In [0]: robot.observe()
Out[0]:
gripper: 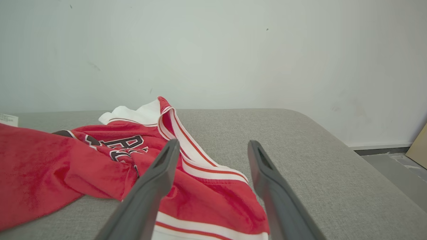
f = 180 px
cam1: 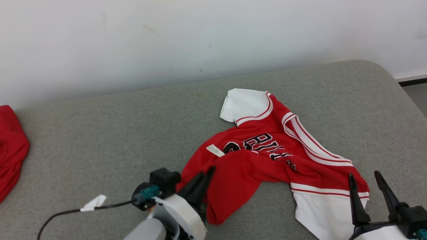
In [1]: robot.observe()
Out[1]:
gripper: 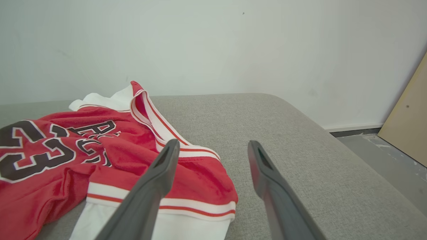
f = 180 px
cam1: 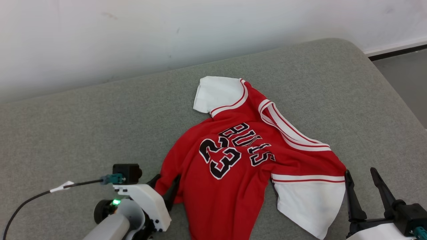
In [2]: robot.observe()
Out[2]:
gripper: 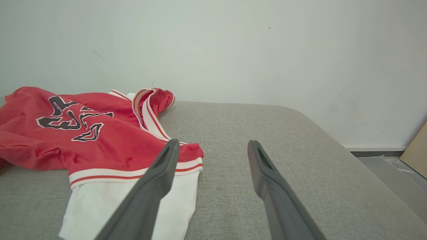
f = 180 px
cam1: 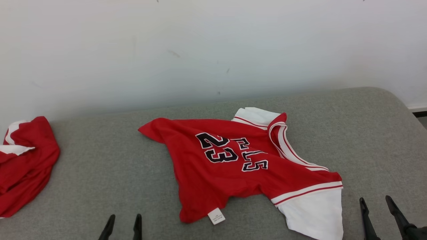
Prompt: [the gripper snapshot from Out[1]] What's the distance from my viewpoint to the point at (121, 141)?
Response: ~7.6 in

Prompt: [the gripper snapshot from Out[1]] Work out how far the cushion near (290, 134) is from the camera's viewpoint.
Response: ~12.2 in

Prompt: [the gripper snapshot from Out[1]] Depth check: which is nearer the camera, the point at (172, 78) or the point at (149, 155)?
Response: the point at (149, 155)

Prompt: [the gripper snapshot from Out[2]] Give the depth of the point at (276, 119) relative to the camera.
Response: ~16.0 in

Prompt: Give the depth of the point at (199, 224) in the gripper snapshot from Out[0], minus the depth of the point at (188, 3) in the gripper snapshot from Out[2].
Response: -12.8 in

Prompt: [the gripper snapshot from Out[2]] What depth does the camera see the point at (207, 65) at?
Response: ~22.9 in

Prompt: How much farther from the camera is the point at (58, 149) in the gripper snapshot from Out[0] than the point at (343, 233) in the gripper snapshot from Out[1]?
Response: 1.2 in

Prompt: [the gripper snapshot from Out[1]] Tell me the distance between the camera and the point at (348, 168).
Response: ~9.9 in

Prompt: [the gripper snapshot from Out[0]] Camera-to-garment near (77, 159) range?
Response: ~7.6 in

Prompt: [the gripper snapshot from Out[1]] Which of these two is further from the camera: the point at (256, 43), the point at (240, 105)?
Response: the point at (256, 43)

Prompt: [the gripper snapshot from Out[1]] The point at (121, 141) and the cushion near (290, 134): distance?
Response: ~10.4 in

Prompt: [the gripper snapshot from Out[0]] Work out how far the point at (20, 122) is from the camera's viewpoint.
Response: ~13.3 in

